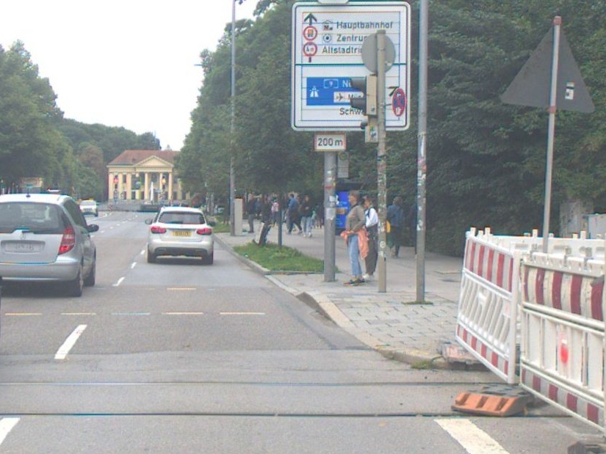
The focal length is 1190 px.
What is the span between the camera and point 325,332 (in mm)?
13386

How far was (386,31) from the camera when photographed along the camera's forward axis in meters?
23.5

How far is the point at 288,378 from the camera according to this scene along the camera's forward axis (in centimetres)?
1008

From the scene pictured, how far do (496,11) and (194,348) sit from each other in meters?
18.8

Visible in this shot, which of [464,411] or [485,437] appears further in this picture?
[464,411]

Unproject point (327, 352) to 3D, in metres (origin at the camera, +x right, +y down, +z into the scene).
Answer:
(0.23, 1.16, 11.60)

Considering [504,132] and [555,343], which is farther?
[504,132]

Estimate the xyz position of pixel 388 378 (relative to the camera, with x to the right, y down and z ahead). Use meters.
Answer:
(0.71, 1.22, 10.12)

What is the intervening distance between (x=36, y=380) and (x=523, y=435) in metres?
4.15

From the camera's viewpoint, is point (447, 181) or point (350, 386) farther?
point (447, 181)

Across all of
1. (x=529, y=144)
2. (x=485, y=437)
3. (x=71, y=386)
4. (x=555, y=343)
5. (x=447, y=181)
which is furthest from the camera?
(x=447, y=181)

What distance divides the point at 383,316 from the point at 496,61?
44.8 ft

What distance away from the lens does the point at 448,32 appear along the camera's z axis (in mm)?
30932

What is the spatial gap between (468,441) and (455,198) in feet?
87.9

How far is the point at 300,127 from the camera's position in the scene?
23.5 m

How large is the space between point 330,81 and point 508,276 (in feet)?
47.4

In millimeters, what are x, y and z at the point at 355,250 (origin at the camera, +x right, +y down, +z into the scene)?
(992, 424, 22809)

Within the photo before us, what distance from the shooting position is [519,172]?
27.8 metres

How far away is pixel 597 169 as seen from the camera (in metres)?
26.2

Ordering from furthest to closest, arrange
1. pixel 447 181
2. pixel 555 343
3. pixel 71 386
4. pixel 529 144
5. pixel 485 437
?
pixel 447 181 → pixel 529 144 → pixel 71 386 → pixel 555 343 → pixel 485 437

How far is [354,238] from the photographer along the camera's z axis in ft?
75.2

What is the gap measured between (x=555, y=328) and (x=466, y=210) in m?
24.7

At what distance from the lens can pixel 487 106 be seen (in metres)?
27.1
